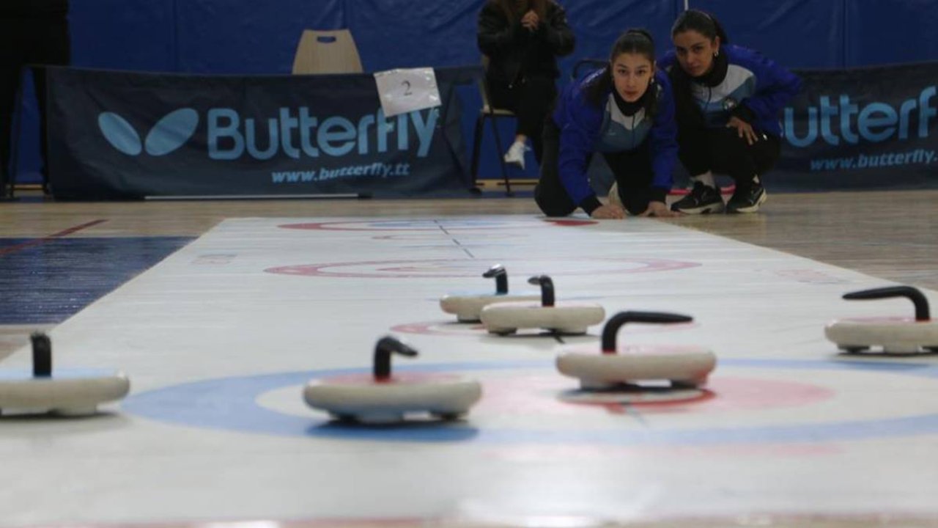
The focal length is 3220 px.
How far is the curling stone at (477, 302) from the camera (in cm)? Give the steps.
Opposite edges: (439, 305), (538, 297)
Real span ≈ 18.0 cm
Apparent span = √((538 − 439)² + (305 − 297)²) = 99 px
Distance = focal length × real span / apparent span = 3220 × 18.0 / 99 = 585.5 cm
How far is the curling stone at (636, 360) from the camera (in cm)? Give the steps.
Opposite edges: (555, 359), (716, 356)
Real span ≈ 20.1 cm
Apparent span = √((716 − 555)² + (359 − 356)²) = 161 px
Distance = focal length × real span / apparent span = 3220 × 20.1 / 161 = 402.0 cm
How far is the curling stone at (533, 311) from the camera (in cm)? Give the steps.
Opposite edges: (481, 310), (605, 310)
Real span ≈ 20.4 cm
Apparent span = 605 − 481 = 124 px
Distance = focal length × real span / apparent span = 3220 × 20.4 / 124 = 529.7 cm
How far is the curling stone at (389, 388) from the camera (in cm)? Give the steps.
Opposite edges: (302, 390), (480, 382)
Real span ≈ 19.8 cm
Apparent span = √((480 − 302)² + (390 − 382)²) = 178 px
Distance = focal length × real span / apparent span = 3220 × 19.8 / 178 = 358.2 cm
